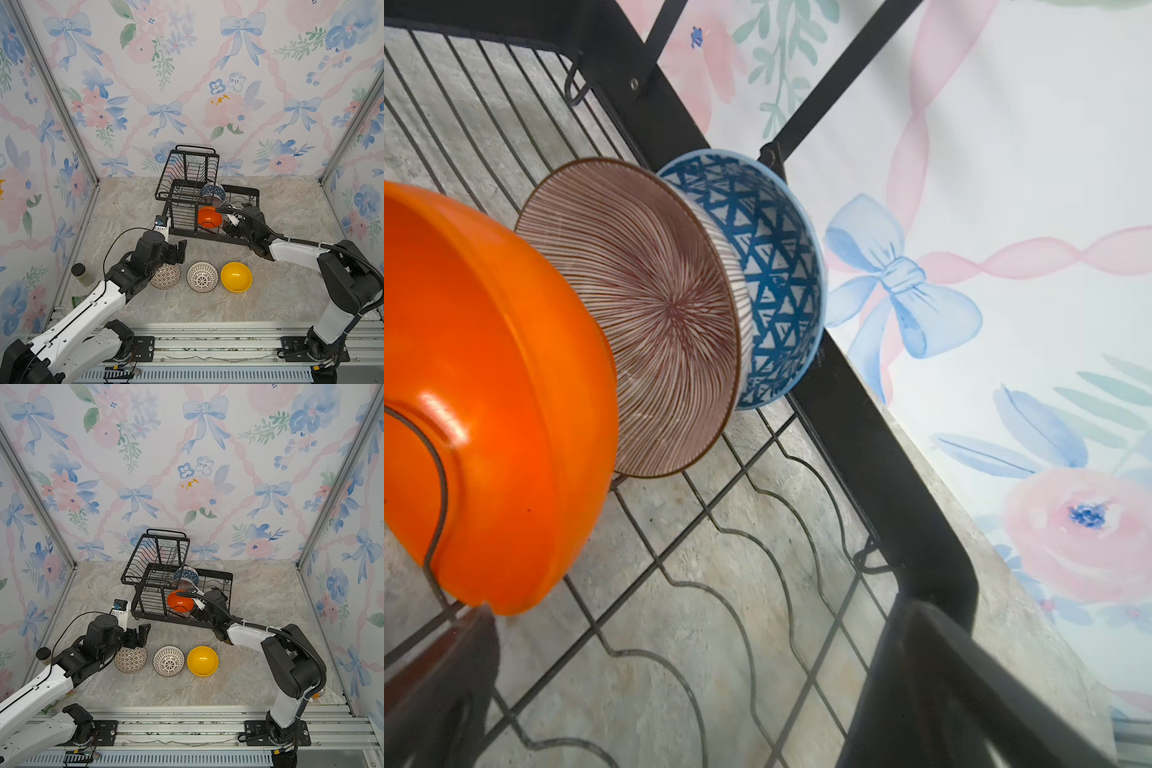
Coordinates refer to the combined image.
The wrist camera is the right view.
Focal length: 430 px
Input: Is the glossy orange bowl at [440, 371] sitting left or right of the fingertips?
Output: Left
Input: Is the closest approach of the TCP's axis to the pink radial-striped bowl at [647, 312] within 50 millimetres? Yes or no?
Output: Yes
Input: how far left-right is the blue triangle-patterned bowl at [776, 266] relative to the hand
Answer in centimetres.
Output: Right: 3.4 centimetres
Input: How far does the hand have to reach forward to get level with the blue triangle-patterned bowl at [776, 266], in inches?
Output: 5.0 inches
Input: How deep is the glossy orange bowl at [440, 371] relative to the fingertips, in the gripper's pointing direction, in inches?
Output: 2.8 inches
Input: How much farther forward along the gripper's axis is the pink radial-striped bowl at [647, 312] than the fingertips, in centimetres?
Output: 13.9 centimetres
